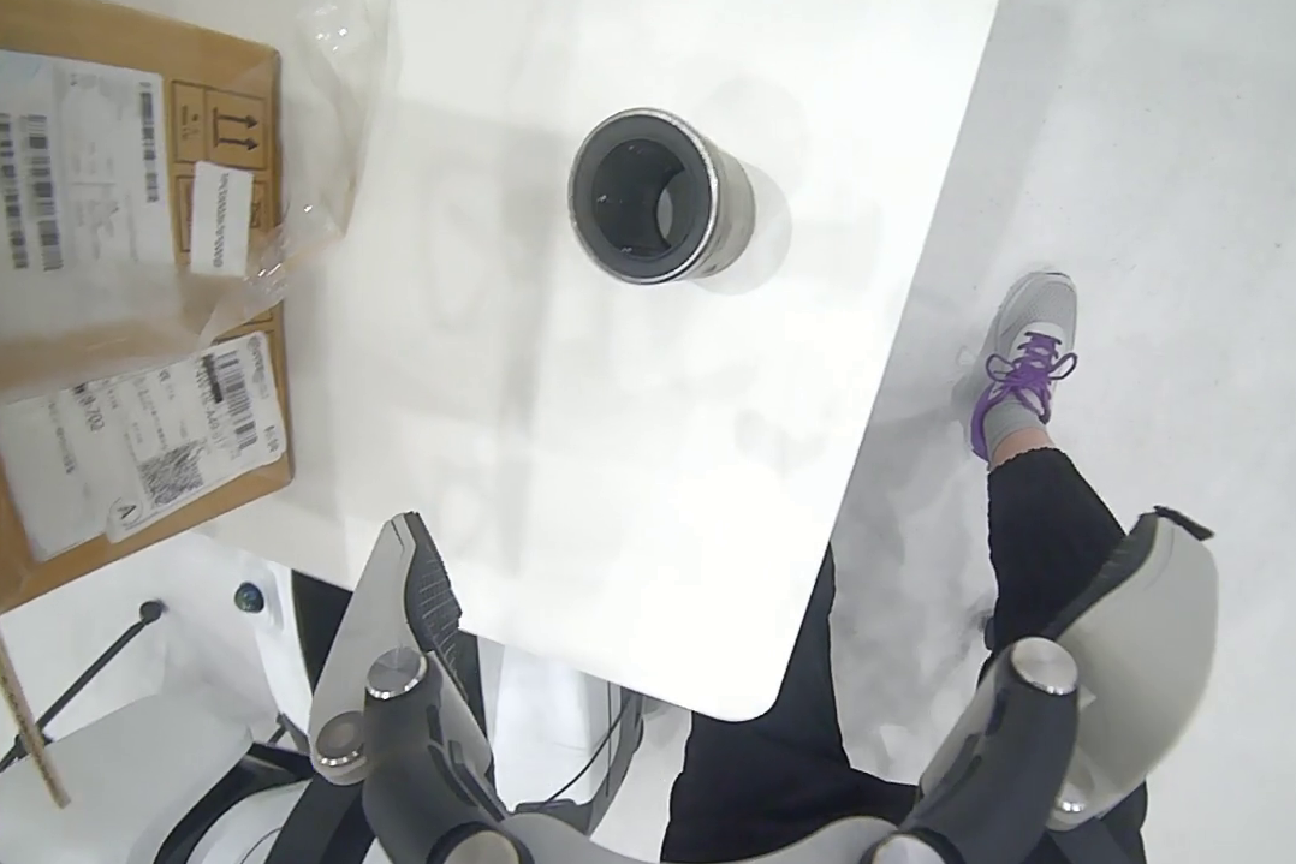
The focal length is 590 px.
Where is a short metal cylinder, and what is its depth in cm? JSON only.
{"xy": [661, 206], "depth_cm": 23.9}
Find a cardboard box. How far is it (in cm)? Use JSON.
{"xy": [84, 153], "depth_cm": 20.1}
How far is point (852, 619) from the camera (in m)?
0.94
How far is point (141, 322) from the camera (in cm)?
23.6
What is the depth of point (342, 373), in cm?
31.0
